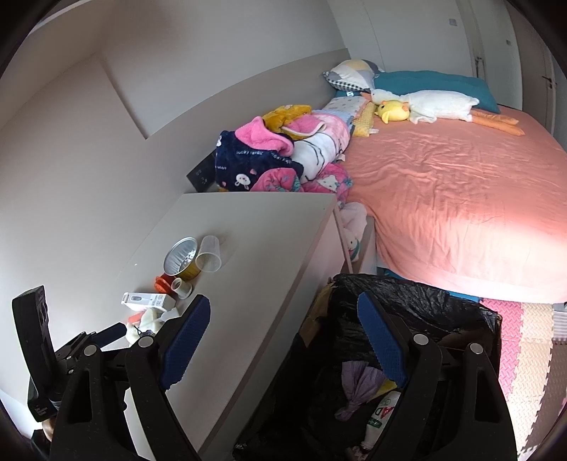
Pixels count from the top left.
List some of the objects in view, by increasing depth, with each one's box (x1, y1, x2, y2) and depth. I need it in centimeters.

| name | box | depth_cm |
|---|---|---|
| white small box | [121, 292, 175, 312] | 32.7 |
| purple plastic bag | [335, 361, 386, 422] | 36.4 |
| clear plastic cup | [195, 235, 221, 272] | 37.3 |
| metal foil bowl | [163, 237, 200, 281] | 38.8 |
| navy blue blanket | [215, 131, 303, 191] | 60.6 |
| yellow plush toy | [375, 100, 410, 124] | 100.6 |

